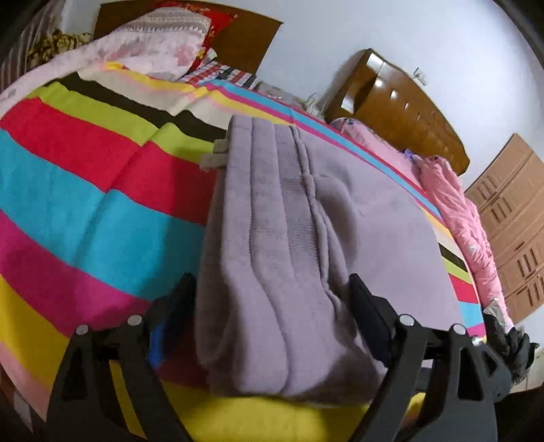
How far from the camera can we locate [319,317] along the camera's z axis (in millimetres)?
88

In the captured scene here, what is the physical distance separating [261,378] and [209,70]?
1321 millimetres

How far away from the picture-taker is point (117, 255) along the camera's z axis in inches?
4.12

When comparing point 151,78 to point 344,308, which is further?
point 151,78

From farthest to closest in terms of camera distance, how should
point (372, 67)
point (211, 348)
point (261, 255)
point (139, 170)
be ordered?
1. point (372, 67)
2. point (139, 170)
3. point (261, 255)
4. point (211, 348)

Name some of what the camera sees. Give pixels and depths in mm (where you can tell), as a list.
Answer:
- cabinet (510, 218)
- wooden headboard (401, 105): 1194 mm
- striped blanket (85, 190)
- pink garment (459, 218)

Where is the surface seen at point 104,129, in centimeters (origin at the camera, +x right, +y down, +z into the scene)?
(-16.9, -9.7, 14.6)

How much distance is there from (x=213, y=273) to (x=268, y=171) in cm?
7.1

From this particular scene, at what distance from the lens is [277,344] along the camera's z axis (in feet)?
0.230

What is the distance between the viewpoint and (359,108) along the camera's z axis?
1234 mm

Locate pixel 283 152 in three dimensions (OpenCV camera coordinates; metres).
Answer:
(0.009, -0.051, 0.144)

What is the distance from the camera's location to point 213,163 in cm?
13.8

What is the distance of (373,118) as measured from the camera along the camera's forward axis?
4.194 feet

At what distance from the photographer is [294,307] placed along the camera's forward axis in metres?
0.083

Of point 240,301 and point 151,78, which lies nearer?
point 240,301

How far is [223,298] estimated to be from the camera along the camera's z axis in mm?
85

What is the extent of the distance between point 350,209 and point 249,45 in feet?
4.903

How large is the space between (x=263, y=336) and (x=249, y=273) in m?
0.028
